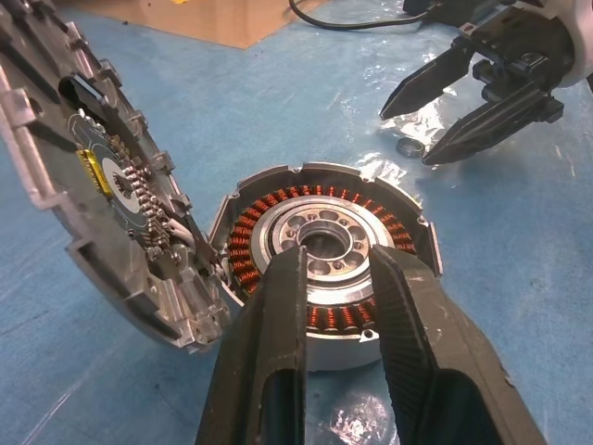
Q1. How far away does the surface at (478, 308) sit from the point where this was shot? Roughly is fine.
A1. 17cm

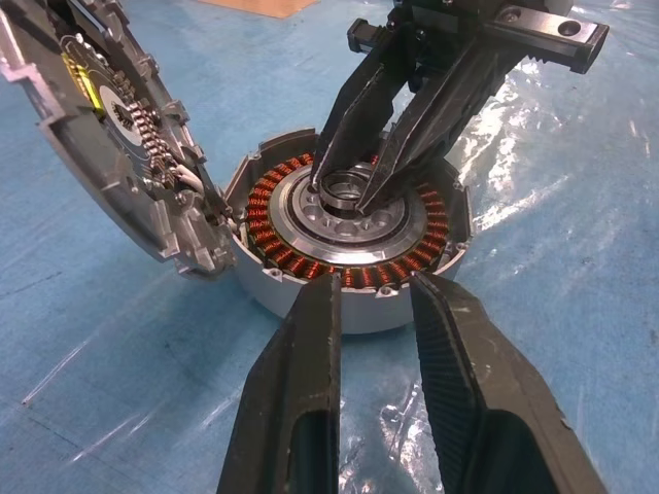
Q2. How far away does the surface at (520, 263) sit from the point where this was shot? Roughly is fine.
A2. 18cm

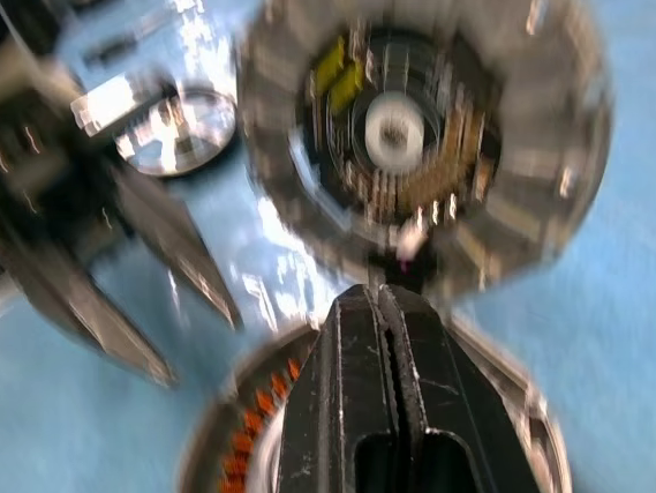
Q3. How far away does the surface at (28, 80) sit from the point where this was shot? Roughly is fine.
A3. 13cm

